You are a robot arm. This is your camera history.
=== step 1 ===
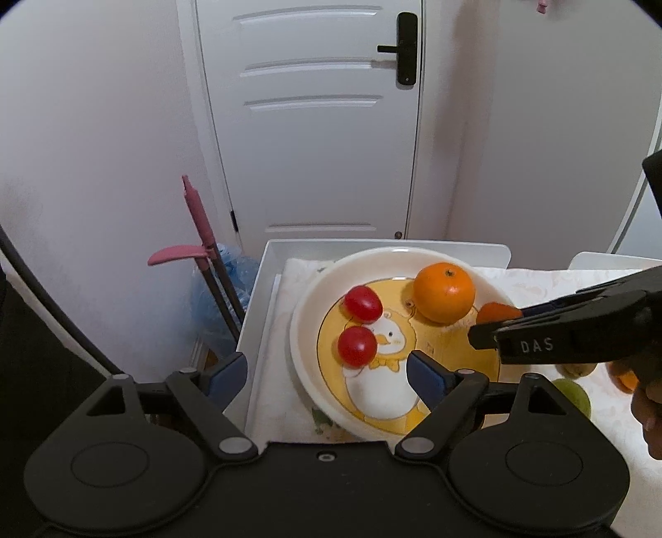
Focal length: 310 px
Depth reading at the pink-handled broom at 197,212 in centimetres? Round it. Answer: 39
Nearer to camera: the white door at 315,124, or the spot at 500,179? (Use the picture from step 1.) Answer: spot at 500,179
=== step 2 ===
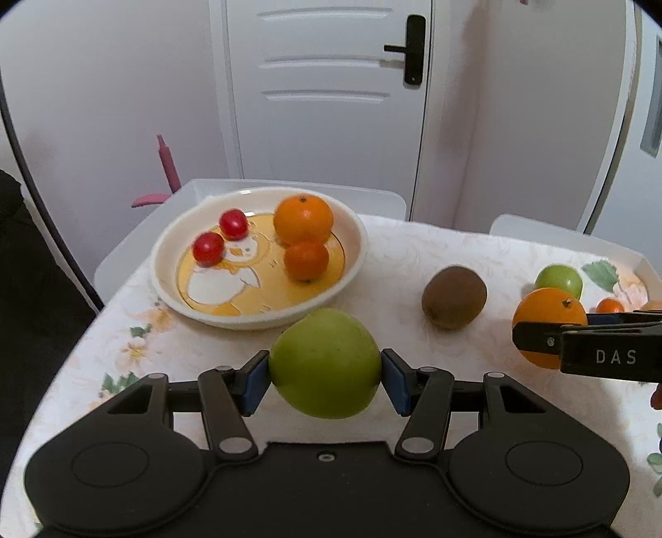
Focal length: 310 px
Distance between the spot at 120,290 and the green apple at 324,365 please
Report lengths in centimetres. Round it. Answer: 24
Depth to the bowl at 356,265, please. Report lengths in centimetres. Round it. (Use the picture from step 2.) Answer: 24
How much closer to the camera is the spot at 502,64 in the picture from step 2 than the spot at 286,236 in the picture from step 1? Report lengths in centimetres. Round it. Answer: 77
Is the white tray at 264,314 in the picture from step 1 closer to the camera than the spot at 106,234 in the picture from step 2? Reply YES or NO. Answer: YES
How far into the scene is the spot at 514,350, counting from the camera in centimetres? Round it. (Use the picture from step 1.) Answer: 13
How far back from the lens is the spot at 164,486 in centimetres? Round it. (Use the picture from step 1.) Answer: 4
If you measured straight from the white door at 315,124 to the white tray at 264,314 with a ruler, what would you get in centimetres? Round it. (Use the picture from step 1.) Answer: 95
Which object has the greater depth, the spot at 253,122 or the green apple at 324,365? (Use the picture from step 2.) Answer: spot at 253,122
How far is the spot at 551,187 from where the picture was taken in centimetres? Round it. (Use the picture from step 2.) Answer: 43
